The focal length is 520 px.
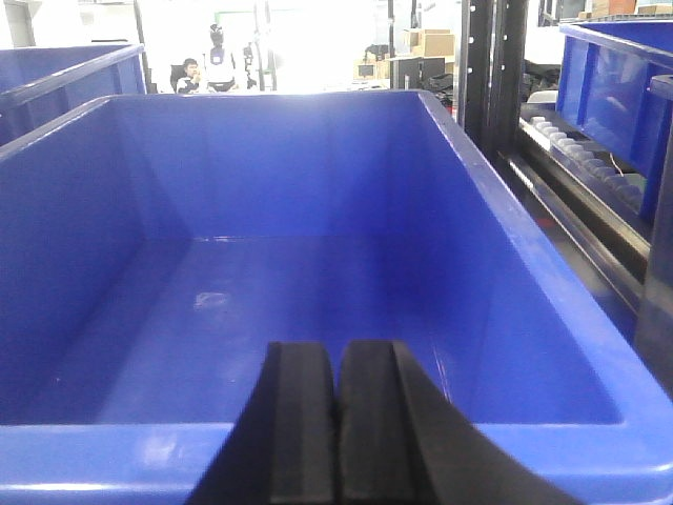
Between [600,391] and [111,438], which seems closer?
[111,438]

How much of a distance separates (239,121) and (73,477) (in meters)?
0.471

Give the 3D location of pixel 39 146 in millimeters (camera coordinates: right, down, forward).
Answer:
(-233, -70, 417)

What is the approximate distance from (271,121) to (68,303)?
0.266 m

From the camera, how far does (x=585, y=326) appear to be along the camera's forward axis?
0.624 feet

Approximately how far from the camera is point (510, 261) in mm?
253

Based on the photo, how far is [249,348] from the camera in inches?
17.34

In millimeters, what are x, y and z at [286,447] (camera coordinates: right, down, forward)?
(-7, 31, 77)

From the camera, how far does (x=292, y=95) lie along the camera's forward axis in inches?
21.93

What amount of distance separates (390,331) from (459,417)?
378 millimetres

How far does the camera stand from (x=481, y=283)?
0.302 m

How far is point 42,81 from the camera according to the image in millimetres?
653

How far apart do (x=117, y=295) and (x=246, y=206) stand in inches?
6.66

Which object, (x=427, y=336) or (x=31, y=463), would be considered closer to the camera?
(x=31, y=463)

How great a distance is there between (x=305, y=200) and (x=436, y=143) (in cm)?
20.4

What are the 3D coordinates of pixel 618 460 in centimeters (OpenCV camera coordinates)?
(7.2, 5.7, 13.4)

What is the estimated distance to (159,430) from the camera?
141mm

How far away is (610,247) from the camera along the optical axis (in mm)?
616

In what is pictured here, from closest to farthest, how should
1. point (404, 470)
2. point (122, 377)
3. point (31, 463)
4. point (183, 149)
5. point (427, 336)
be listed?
1. point (404, 470)
2. point (31, 463)
3. point (122, 377)
4. point (427, 336)
5. point (183, 149)

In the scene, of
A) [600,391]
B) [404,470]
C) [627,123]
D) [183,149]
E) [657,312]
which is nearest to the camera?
[404,470]

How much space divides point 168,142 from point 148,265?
0.135 meters

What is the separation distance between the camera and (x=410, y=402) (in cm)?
8.6

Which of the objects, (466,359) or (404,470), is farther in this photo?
(466,359)
